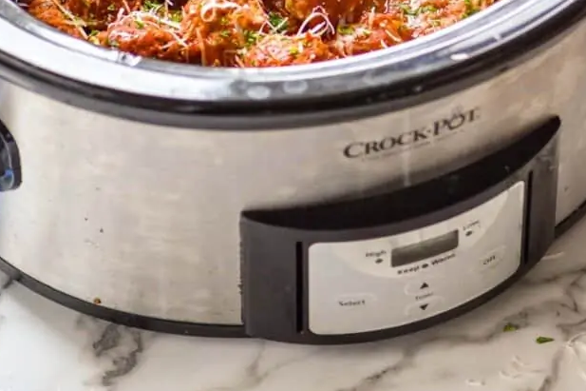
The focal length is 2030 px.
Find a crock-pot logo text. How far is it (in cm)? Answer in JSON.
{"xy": [412, 135], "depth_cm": 78.3}
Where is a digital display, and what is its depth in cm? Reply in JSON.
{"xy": [425, 249], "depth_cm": 81.6}
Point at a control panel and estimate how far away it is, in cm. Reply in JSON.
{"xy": [401, 249], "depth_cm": 81.1}
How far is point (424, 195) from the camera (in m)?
0.80
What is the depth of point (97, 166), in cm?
79.9
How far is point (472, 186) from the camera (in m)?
0.80
